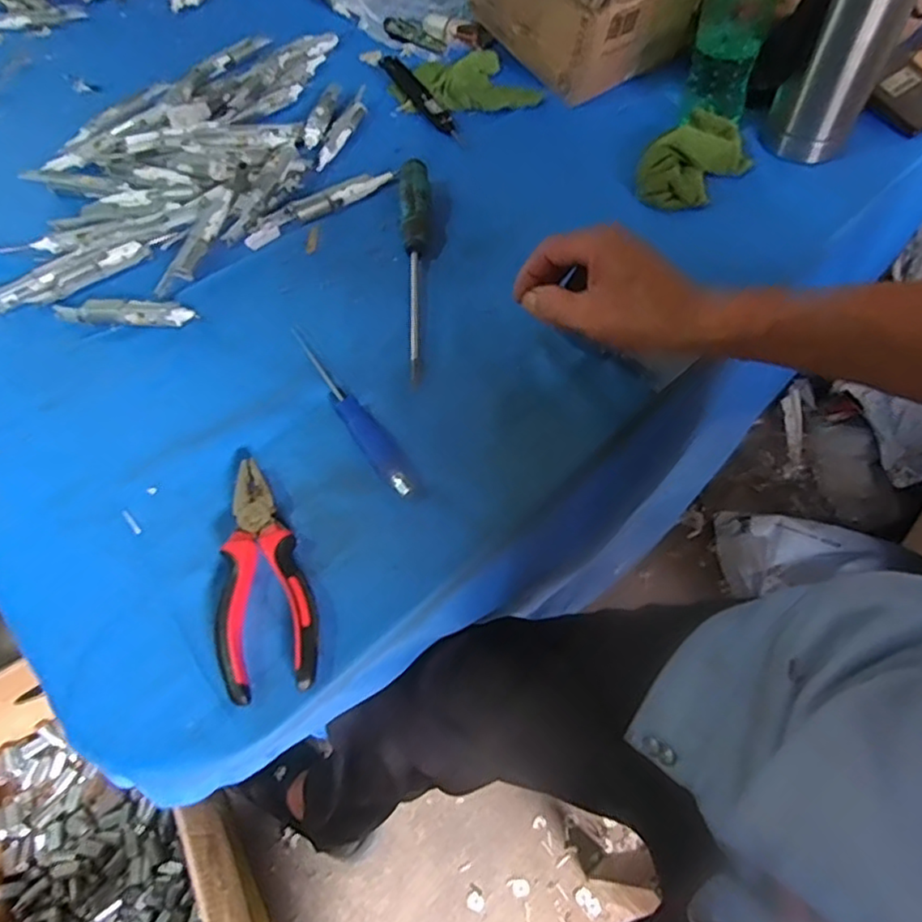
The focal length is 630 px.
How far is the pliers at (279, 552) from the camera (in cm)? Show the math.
Edges: (243, 451), (243, 706)
Physical size parallel to the image plane ≈ 16.3 cm
Size in pixels = 706 − 451 = 255 px
Distance from the camera = focal length × physical size / size in pixels = 630 × 16.3 / 255 = 40.3 cm
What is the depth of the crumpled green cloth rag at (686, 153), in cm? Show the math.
Edges: (641, 202), (738, 126)
Physical size parallel to the image plane ≈ 11.6 cm
Size in pixels = √((738 − 641)² + (202 − 126)²) = 123 px
Distance from the camera = focal length × physical size / size in pixels = 630 × 11.6 / 123 = 59.4 cm
